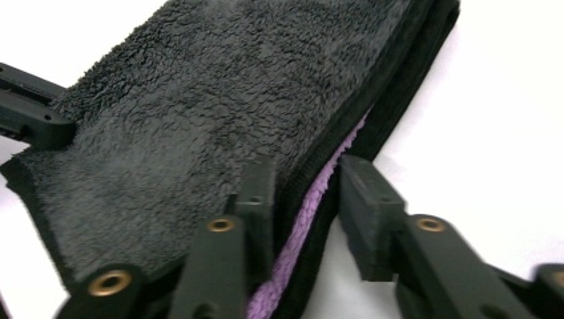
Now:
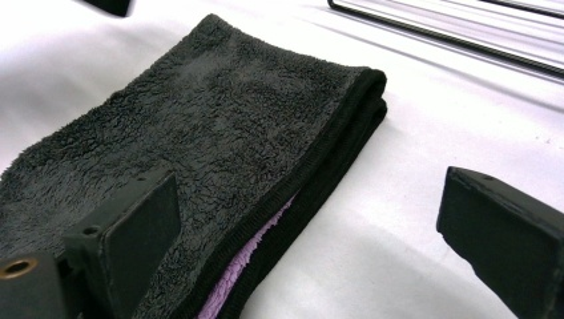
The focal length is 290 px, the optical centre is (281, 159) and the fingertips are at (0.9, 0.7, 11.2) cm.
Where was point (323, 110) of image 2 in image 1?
[388, 13]
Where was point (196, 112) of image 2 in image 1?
[235, 42]
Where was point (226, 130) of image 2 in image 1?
[275, 56]
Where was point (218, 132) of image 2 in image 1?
[266, 59]
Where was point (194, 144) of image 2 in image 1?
[241, 75]
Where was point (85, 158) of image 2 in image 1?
[122, 103]
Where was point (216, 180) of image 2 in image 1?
[273, 109]
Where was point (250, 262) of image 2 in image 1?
[329, 188]
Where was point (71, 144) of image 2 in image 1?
[101, 90]
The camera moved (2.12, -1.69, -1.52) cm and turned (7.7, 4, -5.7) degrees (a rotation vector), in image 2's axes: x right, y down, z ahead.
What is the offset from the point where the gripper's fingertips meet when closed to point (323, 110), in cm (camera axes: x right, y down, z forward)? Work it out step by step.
In image 1: (388, 13)
Lens distortion: small
With the camera's turn undone = (388, 13) rotated by (-7.7, -4, 5.7) degrees = (372, 71)
Disparity in x = 372 − 323 = 49 px
Pixels from centre = 372 − 281 = 91 px
Depth = (focal length × move right − pixels from centre × move ahead) ÷ disparity = (290 × 2.12 − 91 × (-1.52)) ÷ 49 = (614.8 − (-138.32)) ÷ 49 = 753.12 ÷ 49 = 15.4 cm
Right of the camera = (x − centre x) × depth ÷ focal length = (323 − 281) × 15.4 ÷ 290 = 2.2 cm
Down from the camera = (y − centre y) × depth ÷ focal length = (110 − 159) × 15.4 ÷ 290 = -2.6 cm
Offset = (right, down, depth) − fingertips = (2.2, -2.6, 15.4) − (0.9, 0.7, 11.2) = (1.3, -3.3, 4.2) cm
Would the fingertips close on that exact spot? no
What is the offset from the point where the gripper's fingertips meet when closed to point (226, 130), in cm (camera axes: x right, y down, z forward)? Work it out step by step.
In image 1: (275, 56)
Lens distortion: small
With the camera's turn undone = (275, 56) rotated by (-7.7, -4, 5.7) degrees = (263, 97)
Disparity in x = 263 − 226 = 37 px
Pixels from centre = 263 − 281 = -18 px
Depth = (focal length × move right − pixels from centre × move ahead) ÷ disparity = (290 × 2.12 − (-18) × (-1.52)) ÷ 37 = (614.8 − 27.36) ÷ 37 = 587.44 ÷ 37 = 15.9 cm
Right of the camera = (x − centre x) × depth ÷ focal length = (226 − 281) × 15.9 ÷ 290 = -3.0 cm
Down from the camera = (y − centre y) × depth ÷ focal length = (130 − 159) × 15.9 ÷ 290 = -1.6 cm
Offset = (right, down, depth) − fingertips = (-3.0, -1.6, 15.9) − (0.9, 0.7, 11.2) = (-3.9, -2.3, 4.7) cm
Would the fingertips close on that exact spot? no
